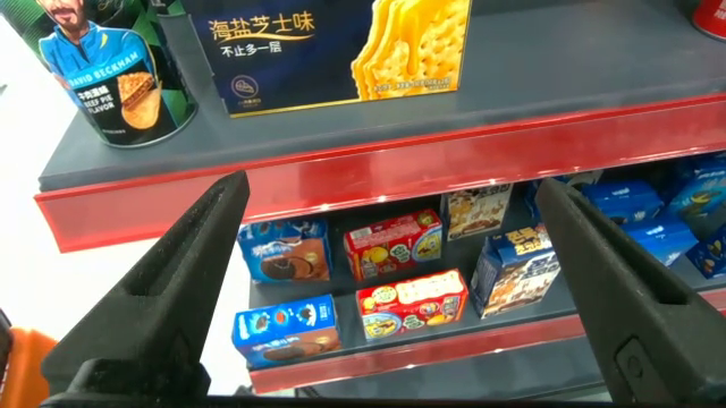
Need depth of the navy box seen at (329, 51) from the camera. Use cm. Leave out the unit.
22.3
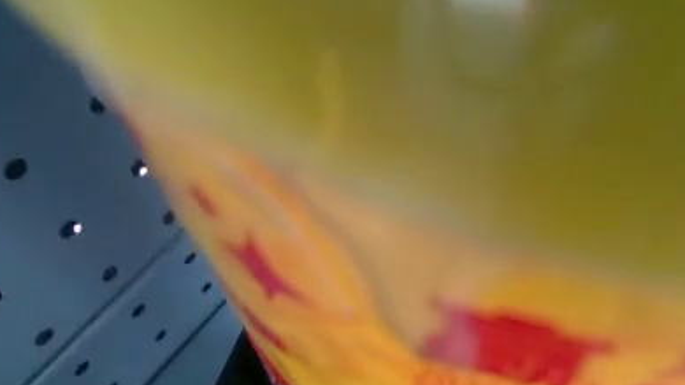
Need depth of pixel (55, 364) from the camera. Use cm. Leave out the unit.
16.8
